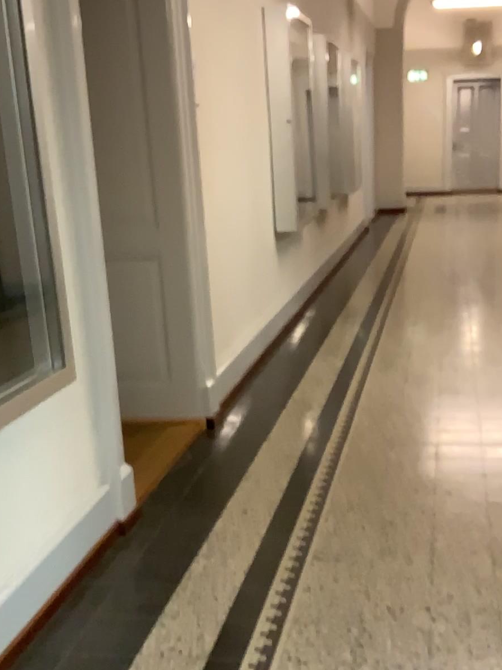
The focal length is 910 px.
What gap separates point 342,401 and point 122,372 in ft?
3.84

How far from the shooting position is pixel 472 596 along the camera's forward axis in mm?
2707

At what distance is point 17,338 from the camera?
2.48 metres

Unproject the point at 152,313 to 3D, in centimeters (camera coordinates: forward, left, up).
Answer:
(442, 47, 10)

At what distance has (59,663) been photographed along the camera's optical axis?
97.7 inches

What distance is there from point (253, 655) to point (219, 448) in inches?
71.1

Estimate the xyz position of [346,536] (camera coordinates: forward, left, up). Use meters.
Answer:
(3.19, -0.34, -0.72)

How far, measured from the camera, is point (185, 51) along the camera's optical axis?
4311 millimetres

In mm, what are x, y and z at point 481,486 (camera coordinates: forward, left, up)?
(3563, -922, -606)

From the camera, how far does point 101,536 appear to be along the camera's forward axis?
3.19m

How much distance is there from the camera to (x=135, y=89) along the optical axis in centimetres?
422

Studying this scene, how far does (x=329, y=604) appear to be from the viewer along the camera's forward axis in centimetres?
272

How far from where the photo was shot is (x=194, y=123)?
438 cm

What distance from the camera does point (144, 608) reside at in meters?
2.76
